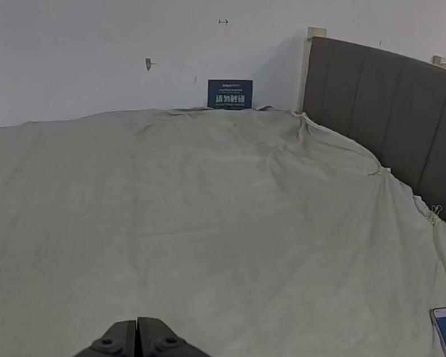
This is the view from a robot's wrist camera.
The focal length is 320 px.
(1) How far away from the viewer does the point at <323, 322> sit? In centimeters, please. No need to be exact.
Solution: About 40 centimeters from the camera.
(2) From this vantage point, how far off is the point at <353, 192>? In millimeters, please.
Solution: Estimated at 676 millimeters.
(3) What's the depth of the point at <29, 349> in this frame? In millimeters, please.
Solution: It's 295 millimeters away.
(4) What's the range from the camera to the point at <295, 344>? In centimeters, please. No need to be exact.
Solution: Estimated at 37 centimeters.
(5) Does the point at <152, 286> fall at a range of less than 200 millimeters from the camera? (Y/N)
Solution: N
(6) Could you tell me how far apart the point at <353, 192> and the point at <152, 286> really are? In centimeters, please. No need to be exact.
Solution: 47 centimeters or so.
